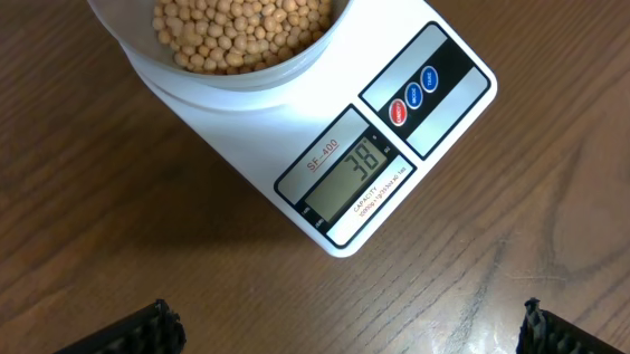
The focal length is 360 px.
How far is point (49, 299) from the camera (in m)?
0.213
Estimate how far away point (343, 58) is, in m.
0.213
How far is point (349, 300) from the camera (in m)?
0.225
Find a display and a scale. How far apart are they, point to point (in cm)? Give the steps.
Display: pixel (362, 163), depth ≈ 21.4 cm
Scale: pixel (334, 139), depth ≈ 21.2 cm
Offset in the image plane ≈ 2.2 cm
Depth offset = 21.4 − 21.2 = 0.2 cm
Distance = √(offset in the image plane² + depth offset²) = √(2.2² + 0.2²) = 2.2 cm
